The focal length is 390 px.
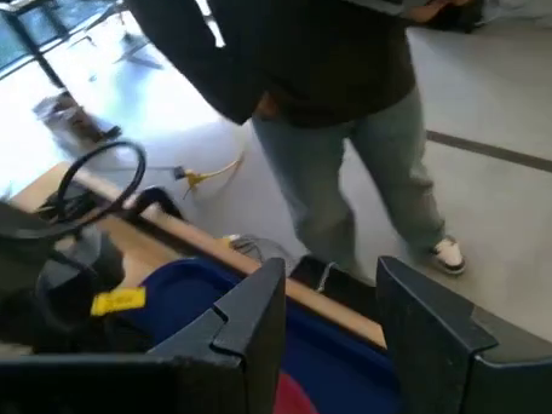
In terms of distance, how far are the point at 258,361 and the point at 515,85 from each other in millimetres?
2337

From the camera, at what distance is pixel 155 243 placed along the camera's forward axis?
0.602 m

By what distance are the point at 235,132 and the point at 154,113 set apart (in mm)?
637

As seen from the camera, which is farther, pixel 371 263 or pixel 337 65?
pixel 371 263

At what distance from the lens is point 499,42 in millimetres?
2205

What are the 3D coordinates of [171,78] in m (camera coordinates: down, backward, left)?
(-0.882, -2.724, 0.713)

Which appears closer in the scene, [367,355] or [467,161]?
[367,355]

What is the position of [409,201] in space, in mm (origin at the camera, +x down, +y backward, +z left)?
(-15, -1033, -358)

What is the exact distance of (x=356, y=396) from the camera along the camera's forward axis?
1.319 feet

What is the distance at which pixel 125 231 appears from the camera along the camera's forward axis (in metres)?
0.633

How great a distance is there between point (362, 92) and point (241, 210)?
1185 millimetres

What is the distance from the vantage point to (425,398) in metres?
0.075

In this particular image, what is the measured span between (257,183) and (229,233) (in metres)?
0.302

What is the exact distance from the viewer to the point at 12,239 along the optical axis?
259 mm

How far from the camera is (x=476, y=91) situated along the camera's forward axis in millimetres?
1978

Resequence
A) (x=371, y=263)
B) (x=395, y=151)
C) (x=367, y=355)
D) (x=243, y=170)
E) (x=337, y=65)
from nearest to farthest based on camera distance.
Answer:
(x=367, y=355)
(x=337, y=65)
(x=395, y=151)
(x=371, y=263)
(x=243, y=170)

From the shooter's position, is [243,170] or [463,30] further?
[463,30]

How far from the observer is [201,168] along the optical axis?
204.2 centimetres

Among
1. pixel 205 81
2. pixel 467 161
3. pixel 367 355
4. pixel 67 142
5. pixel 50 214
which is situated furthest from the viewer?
pixel 67 142

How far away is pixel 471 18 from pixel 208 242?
2.543m

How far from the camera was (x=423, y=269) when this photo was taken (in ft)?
4.593

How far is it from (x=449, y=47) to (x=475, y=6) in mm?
344

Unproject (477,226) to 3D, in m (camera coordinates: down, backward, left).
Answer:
(0.077, -1.466, -0.775)
